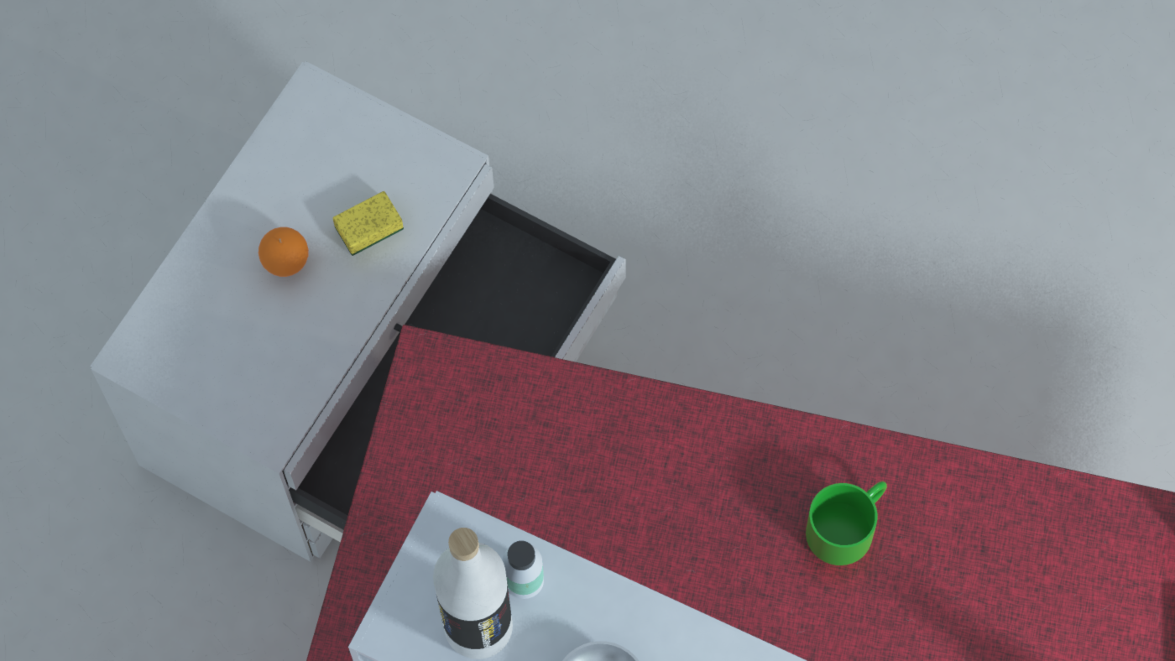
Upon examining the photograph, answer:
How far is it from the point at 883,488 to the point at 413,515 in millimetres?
617

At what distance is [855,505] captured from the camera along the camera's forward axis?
3463 millimetres

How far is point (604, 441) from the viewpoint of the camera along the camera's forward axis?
3.517 meters

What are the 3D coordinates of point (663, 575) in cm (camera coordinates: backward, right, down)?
(-344.4, 9.9, 31.9)

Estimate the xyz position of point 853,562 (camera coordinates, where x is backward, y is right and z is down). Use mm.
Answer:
(-3448, 348, 303)

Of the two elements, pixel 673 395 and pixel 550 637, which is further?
pixel 673 395

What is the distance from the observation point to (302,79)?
3.950 meters

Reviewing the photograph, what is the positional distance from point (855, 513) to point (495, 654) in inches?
28.50

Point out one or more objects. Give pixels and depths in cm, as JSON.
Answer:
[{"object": "mug", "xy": [843, 522], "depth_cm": 346.5}]

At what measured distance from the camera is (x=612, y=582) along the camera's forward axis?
9.671ft

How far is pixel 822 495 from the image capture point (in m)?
3.417

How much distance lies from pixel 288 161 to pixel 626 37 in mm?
777

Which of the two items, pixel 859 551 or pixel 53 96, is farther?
pixel 53 96

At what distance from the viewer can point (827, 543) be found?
338.0 cm

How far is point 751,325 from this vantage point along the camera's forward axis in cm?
423.0

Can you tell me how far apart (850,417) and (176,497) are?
1.065m

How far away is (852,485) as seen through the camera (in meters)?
3.409

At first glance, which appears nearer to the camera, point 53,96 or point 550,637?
point 550,637
